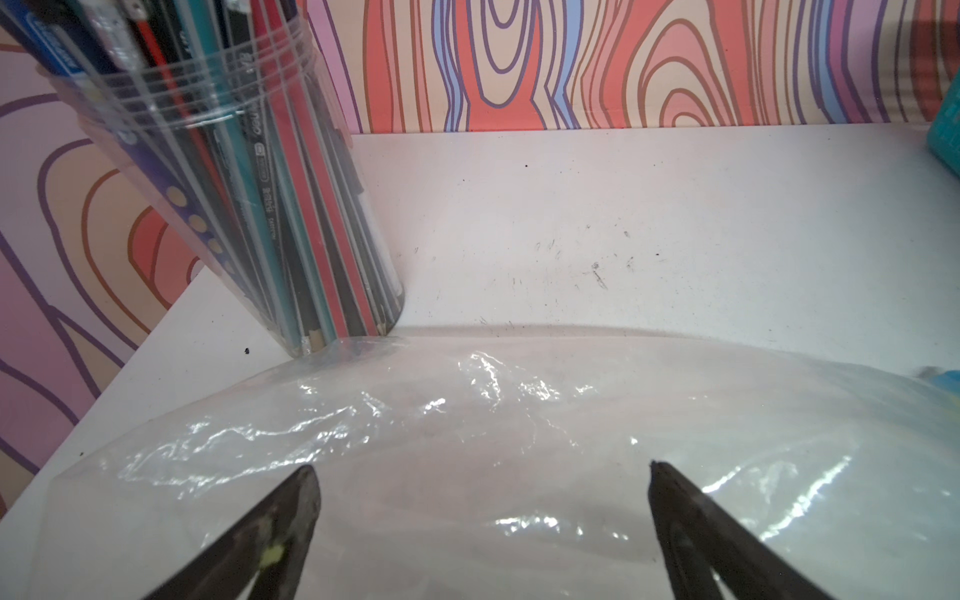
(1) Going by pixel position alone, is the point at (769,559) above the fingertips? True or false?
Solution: false
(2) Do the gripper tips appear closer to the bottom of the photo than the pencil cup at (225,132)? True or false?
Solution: true
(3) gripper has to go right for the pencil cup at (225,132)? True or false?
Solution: false
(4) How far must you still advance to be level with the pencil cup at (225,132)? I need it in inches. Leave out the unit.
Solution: 2.3
